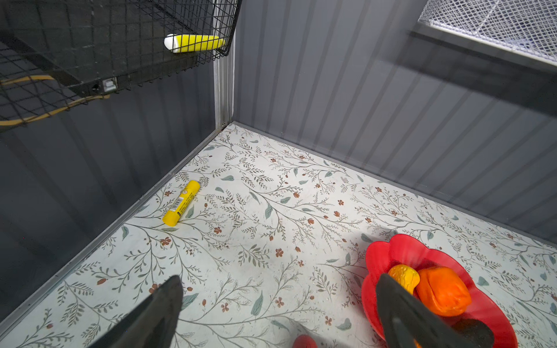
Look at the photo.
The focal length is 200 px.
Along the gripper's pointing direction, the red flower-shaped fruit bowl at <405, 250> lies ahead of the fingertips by 23 centimetres.
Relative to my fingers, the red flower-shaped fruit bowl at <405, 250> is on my right.
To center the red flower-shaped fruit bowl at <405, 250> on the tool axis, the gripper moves 26 centimetres to the right and 22 centimetres down.
